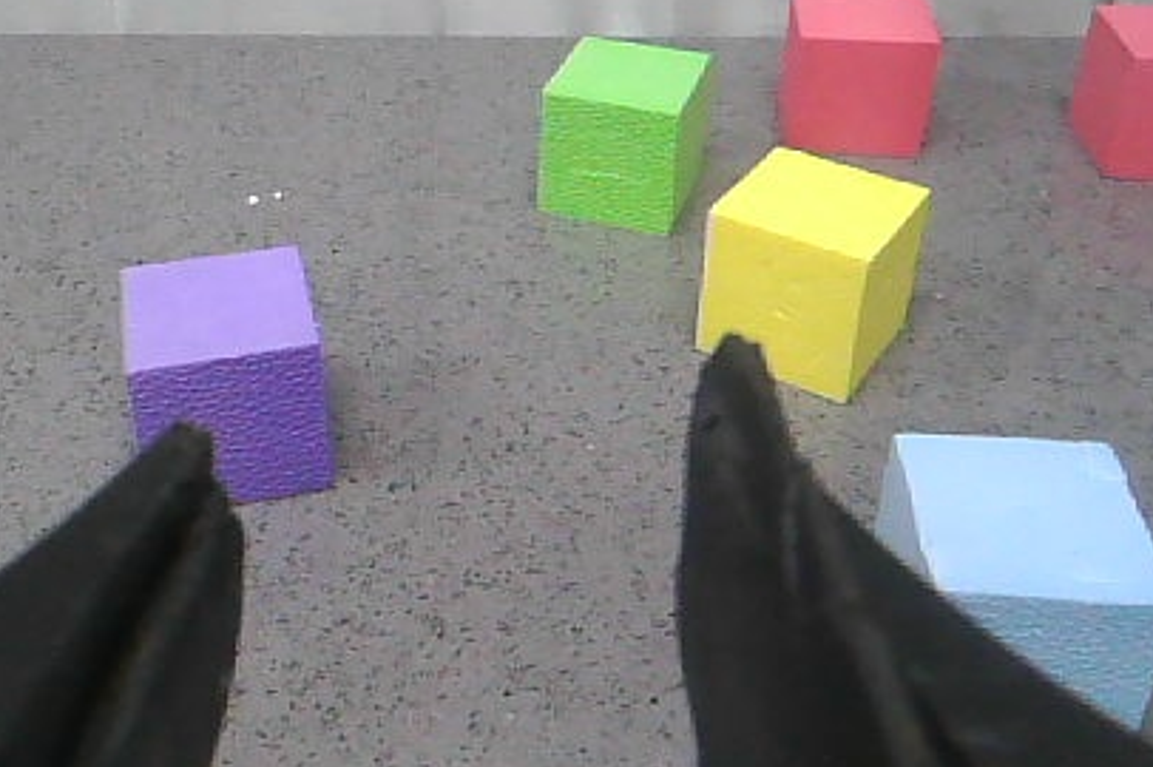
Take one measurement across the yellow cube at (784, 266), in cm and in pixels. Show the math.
Real span ~ 8.2 cm
Edge pixels: (706, 244), (909, 301)
Span in pixels = sqrt((909 - 706)**2 + (301 - 244)**2) = 211 px
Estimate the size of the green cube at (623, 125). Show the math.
Real span ~ 8.1 cm
Edge pixels: (608, 223), (636, 43)
Span in pixels = sqrt((636 - 608)**2 + (223 - 43)**2) = 182 px
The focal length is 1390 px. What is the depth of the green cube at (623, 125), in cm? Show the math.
Depth = focal length * real span / span in pixels = 1390 * 8.1 / 182 = 61.9 cm
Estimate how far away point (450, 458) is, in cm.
48.0
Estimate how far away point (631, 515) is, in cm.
45.5
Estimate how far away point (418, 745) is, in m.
0.381
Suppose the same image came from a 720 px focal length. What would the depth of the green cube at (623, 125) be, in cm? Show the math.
Depth = focal length * real span / span in pixels = 720 * 8.1 / 182 = 32.0 cm
